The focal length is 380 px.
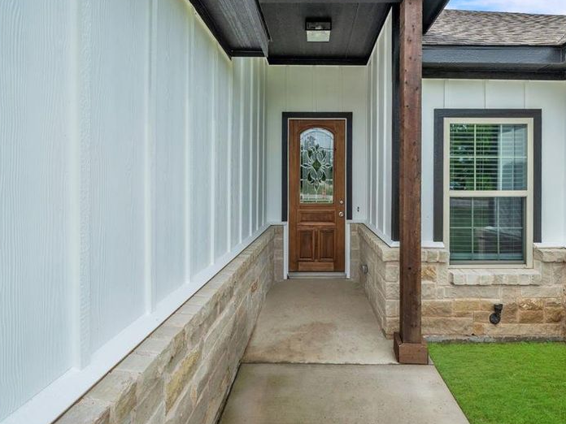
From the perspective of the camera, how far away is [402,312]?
2940 millimetres

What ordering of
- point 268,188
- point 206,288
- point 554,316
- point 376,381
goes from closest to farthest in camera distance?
point 206,288, point 376,381, point 554,316, point 268,188

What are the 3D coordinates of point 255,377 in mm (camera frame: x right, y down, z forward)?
(-196, 1232, 2839)

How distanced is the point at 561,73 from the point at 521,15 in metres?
1.19

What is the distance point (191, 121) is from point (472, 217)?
288cm

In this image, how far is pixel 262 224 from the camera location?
4.99 m

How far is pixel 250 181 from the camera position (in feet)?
13.3

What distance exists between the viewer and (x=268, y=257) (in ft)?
16.4

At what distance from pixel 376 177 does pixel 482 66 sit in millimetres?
1583

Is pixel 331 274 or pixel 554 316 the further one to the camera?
pixel 331 274

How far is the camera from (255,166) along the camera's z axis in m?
4.43

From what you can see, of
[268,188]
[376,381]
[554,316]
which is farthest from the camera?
[268,188]

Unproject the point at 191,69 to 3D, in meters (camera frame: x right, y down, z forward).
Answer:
(-0.49, -0.77, 2.07)

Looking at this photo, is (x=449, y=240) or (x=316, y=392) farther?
(x=449, y=240)

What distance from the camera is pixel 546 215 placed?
3.51 meters

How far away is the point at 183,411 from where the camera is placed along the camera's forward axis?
173 centimetres

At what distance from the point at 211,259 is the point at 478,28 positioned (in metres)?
3.58

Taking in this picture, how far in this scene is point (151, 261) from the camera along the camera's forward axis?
1627 mm

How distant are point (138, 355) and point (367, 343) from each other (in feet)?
7.77

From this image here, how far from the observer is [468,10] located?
4.32m

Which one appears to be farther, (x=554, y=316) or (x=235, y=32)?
(x=554, y=316)

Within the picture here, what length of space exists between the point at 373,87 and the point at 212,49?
2.71 m

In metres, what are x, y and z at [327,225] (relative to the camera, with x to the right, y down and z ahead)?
(0.68, 0.20, 5.65)
